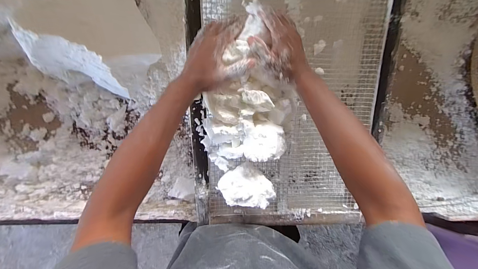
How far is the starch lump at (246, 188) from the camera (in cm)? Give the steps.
Opposite edges: (228, 171), (265, 208)
True size ≈ 11.5 cm
Size in pixels = √((265 − 228)² + (208 − 171)²) = 52 px
Focal length ≈ 210 px
Distance = focal length × true size / size in pixels = 210 × 11.5 / 52 = 46.4 cm
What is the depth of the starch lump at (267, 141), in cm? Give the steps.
Opposite edges: (243, 141), (285, 142)
True size ≈ 8.6 cm
Size in pixels = √((285 − 243)² + (142 − 141)²) = 42 px
Distance = focal length × true size / size in pixels = 210 × 8.6 / 42 = 43.0 cm
